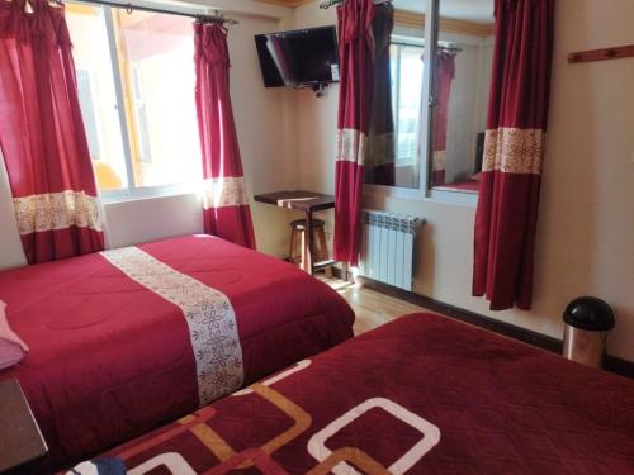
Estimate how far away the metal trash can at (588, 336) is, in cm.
230.9
